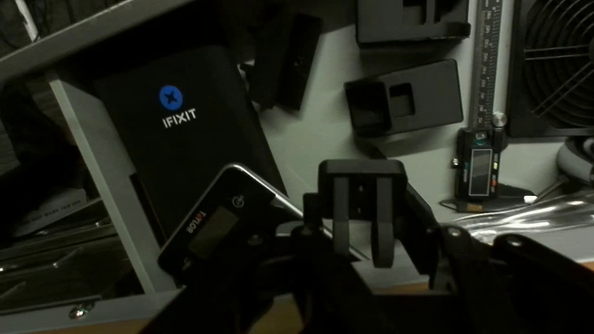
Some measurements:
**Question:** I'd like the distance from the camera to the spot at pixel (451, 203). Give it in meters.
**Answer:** 0.31 meters

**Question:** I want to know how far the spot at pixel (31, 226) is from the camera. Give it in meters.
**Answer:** 1.22 meters

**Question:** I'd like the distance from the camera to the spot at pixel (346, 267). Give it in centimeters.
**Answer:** 10 centimeters

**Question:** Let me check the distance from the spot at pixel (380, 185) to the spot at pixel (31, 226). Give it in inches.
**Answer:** 58 inches

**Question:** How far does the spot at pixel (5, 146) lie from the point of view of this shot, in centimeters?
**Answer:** 143 centimeters

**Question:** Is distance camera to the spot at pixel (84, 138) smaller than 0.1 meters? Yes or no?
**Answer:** No

